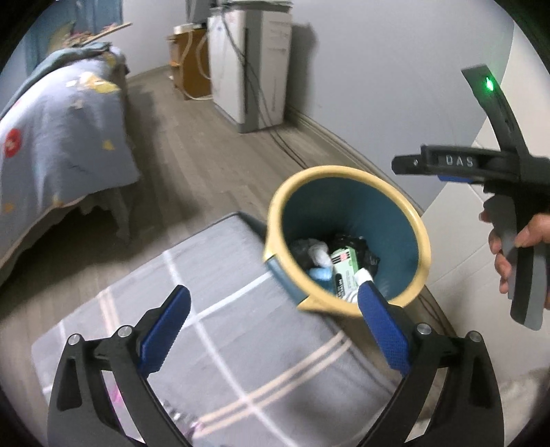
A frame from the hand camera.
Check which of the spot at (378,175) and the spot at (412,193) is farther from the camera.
The spot at (378,175).
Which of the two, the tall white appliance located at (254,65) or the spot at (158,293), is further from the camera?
The tall white appliance located at (254,65).
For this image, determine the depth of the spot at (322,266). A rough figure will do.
40 centimetres.
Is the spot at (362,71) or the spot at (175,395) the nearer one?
The spot at (175,395).
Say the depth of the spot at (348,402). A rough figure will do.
17 centimetres.
